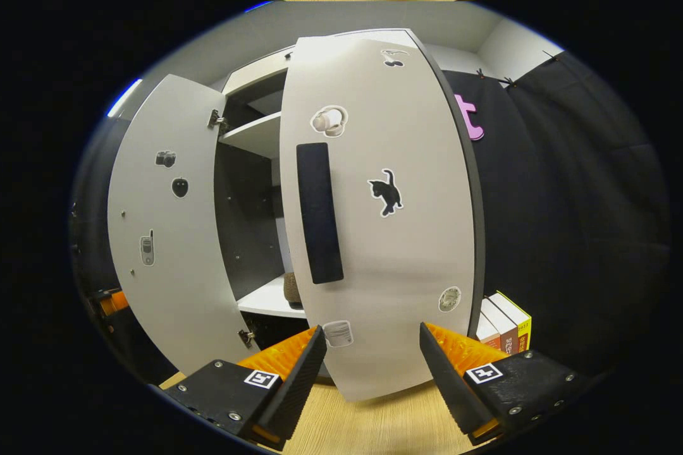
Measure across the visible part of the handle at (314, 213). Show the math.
Physical size ≈ 3.4 cm
Edges: (302, 215), (334, 211)
Size in the image = √((334 - 302)² + (215 - 211)²) = 32 px
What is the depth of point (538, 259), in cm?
62.0
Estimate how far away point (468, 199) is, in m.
0.262
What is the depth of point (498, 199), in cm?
66.9
